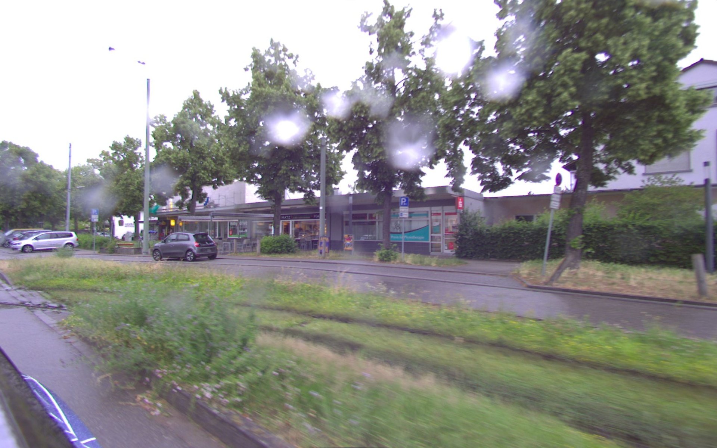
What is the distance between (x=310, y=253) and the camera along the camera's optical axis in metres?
26.7

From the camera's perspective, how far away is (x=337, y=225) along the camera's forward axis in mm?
27850

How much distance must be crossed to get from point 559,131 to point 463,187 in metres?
5.30

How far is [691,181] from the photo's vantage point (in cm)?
1768

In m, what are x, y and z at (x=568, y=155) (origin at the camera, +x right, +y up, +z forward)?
(8.96, 2.71, 15.48)

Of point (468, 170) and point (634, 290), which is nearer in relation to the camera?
point (634, 290)

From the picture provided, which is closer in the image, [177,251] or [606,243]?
[606,243]

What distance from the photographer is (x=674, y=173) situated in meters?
18.1

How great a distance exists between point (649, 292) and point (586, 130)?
26.6 feet

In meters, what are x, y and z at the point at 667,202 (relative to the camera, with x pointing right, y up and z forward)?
(13.80, 0.86, 16.32)

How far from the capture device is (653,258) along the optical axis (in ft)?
48.4

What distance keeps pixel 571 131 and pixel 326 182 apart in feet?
41.6

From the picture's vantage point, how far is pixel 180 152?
28.2m

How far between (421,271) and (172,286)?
8748 mm

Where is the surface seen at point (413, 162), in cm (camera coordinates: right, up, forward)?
(301, 292, 1850)

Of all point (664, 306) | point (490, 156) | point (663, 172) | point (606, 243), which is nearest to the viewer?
point (664, 306)

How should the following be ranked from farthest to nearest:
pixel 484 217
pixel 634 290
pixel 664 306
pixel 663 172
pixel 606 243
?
1. pixel 484 217
2. pixel 663 172
3. pixel 606 243
4. pixel 634 290
5. pixel 664 306

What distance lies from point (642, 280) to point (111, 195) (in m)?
42.8

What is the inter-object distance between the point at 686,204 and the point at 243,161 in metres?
21.0

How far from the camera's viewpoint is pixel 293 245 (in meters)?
23.4

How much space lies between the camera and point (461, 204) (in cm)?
2096

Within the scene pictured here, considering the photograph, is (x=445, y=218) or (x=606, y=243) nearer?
(x=606, y=243)

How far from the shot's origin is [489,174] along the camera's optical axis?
1629 cm
